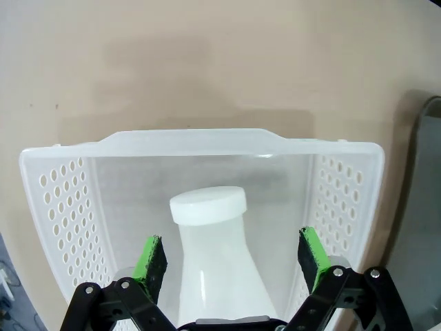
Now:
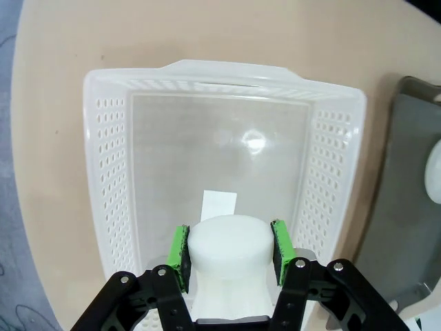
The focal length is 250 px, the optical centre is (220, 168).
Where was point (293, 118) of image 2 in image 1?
[291, 164]
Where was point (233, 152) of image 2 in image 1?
hidden
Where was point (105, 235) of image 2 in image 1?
hidden
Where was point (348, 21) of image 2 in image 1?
[360, 26]
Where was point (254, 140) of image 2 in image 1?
hidden
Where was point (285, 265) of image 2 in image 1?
on the gripper
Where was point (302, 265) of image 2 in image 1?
on the gripper
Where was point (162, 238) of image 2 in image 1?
hidden
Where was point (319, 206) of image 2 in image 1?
hidden
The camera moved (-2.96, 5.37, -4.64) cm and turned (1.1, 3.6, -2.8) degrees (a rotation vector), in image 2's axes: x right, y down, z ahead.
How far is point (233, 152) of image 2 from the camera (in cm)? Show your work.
In image 1: hidden, so can't triangulate
Depth ≈ 24.8 cm
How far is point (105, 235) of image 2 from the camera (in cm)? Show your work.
In image 1: hidden, so can't triangulate
Depth ≈ 19.1 cm
